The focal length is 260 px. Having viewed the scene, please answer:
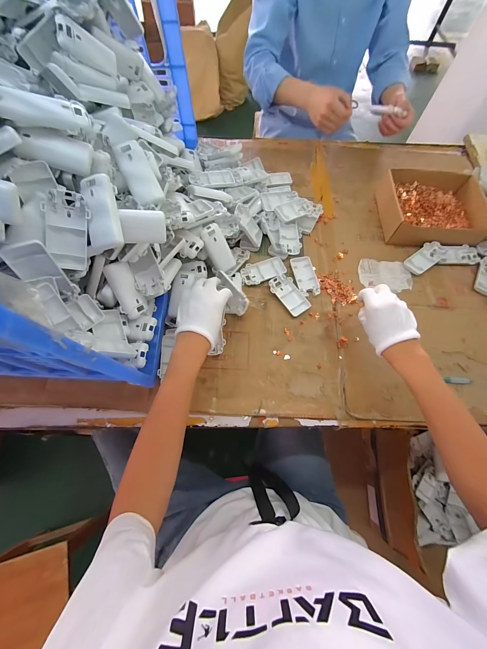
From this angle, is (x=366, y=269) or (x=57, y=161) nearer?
(x=57, y=161)

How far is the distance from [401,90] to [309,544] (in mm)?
1024

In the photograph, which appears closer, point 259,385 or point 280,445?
point 259,385

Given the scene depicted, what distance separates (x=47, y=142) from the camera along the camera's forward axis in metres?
0.328

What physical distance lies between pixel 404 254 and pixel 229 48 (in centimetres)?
179.0

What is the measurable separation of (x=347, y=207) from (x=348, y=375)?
0.420 m

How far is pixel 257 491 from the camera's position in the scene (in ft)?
1.603

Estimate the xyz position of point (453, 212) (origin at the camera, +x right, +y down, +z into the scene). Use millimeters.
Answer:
(495, -265, 623)

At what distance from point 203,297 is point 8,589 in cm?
82.9

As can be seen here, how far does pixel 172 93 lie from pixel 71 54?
20.9 cm

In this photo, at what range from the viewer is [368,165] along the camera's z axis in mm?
734

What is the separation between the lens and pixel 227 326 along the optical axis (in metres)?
0.532

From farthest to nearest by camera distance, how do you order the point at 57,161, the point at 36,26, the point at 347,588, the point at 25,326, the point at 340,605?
1. the point at 36,26
2. the point at 57,161
3. the point at 347,588
4. the point at 340,605
5. the point at 25,326

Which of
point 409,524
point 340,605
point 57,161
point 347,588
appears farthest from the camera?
point 409,524

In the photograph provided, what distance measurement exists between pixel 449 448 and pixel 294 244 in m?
0.445

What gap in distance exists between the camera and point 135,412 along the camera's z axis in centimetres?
47.3

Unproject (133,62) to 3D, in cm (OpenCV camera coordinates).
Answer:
(-20.4, -48.8, 49.2)

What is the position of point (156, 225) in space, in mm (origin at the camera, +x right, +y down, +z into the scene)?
(-125, -141, 378)

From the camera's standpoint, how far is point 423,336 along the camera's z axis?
1.784 feet

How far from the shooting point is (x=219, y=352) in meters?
0.505

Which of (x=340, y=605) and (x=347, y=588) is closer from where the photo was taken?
(x=340, y=605)

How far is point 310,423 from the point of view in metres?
0.473

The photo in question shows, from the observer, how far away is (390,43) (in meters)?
0.752
